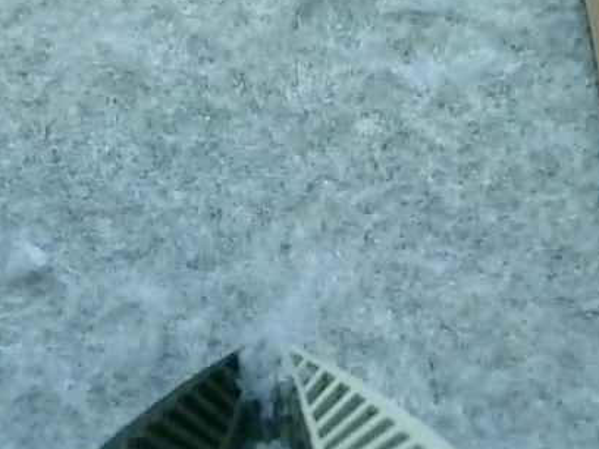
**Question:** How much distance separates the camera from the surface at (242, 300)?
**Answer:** Roughly 13.7 cm.

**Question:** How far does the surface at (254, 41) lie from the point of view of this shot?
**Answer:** Roughly 14.6 cm.

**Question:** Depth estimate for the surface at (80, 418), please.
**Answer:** Roughly 13.7 cm.

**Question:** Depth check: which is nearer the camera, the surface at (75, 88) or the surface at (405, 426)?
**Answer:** The surface at (405, 426).

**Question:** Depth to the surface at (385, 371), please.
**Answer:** Roughly 13.2 cm.

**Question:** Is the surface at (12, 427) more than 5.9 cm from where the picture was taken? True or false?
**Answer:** True.

